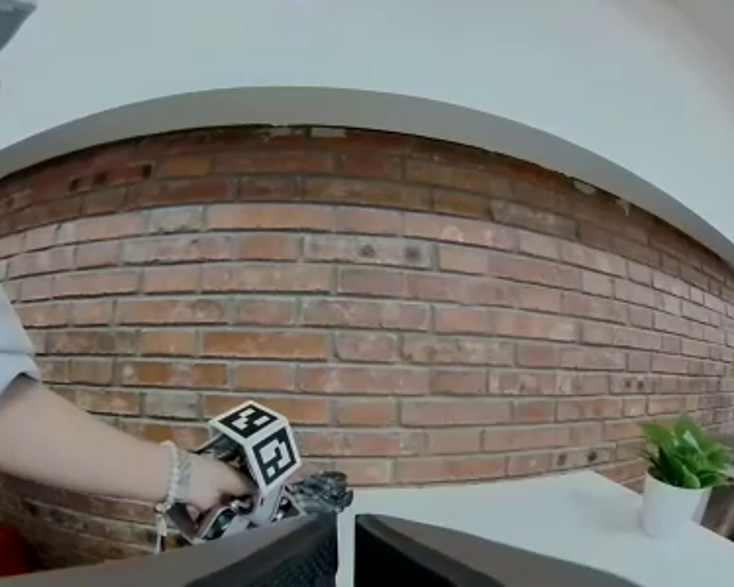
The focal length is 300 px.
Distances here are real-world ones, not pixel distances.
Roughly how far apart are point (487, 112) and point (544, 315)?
41.6 centimetres

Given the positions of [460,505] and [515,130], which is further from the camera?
[515,130]

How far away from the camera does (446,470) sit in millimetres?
515

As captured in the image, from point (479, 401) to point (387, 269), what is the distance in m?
0.318

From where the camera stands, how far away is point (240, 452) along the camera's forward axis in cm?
26.0

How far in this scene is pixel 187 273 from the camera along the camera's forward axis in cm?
51.9

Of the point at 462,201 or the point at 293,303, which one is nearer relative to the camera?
the point at 293,303

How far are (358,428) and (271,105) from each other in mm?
611

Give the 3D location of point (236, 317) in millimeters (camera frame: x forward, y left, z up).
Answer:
(516, 239, -37)

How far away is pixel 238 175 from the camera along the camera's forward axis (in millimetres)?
566

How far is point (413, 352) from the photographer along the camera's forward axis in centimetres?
54.9

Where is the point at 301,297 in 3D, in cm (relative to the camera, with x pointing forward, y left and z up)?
(54.1, 12.0, -0.5)

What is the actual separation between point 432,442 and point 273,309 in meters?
0.398

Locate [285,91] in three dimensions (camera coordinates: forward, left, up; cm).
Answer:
(46.9, 12.9, 34.9)

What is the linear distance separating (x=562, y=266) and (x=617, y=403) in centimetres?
38.0

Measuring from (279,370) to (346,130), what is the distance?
1.660 feet

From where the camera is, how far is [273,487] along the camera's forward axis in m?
0.261

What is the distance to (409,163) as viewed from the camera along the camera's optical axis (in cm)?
62.1

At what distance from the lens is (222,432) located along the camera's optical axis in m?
0.268

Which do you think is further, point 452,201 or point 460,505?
point 452,201

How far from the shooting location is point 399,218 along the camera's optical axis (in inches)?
23.40
